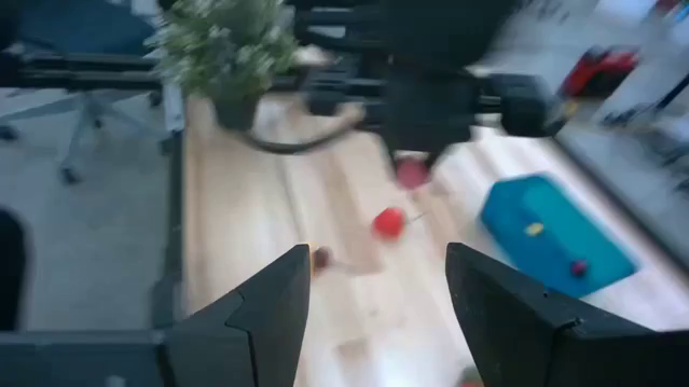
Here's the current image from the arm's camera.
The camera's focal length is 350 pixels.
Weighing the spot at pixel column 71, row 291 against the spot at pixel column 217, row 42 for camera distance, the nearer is the spot at pixel column 217, row 42.
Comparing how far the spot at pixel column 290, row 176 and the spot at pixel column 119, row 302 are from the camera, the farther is the spot at pixel column 119, row 302.
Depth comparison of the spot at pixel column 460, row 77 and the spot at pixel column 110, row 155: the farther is the spot at pixel column 110, row 155.
